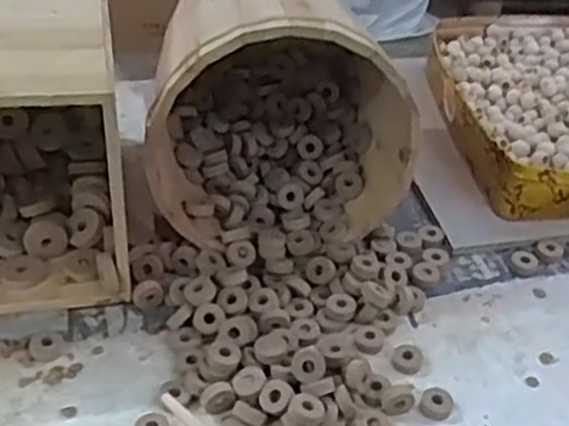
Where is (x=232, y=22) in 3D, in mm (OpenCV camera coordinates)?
(-40, -149, 616)

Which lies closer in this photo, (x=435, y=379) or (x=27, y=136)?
(x=435, y=379)

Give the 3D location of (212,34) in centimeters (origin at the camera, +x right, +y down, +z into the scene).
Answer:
(-5.7, -14.1, 62.3)

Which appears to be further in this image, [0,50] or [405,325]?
[405,325]

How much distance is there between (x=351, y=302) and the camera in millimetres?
655

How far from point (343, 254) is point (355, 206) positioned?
5.7cm

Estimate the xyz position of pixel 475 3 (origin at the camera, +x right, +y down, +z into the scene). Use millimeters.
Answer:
(639, -701, 2575)

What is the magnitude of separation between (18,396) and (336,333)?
25.1 centimetres

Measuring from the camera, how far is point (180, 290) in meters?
0.651

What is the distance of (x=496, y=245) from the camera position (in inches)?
29.27

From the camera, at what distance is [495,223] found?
2.518 feet

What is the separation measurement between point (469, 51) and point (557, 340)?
1.486ft

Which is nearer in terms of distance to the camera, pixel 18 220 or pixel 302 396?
pixel 302 396

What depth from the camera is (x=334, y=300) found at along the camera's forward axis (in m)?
0.660

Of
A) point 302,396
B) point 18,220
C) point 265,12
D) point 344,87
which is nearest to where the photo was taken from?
point 302,396

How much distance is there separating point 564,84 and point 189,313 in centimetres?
53.3

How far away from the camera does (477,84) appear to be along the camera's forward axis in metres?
0.911

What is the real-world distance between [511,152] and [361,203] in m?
0.184

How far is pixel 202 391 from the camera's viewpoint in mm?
578

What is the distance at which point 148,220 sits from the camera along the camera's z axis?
0.751m

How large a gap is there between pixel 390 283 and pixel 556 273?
0.171 m

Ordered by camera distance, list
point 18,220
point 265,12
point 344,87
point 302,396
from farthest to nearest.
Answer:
point 344,87
point 18,220
point 265,12
point 302,396

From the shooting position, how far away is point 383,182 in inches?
28.16
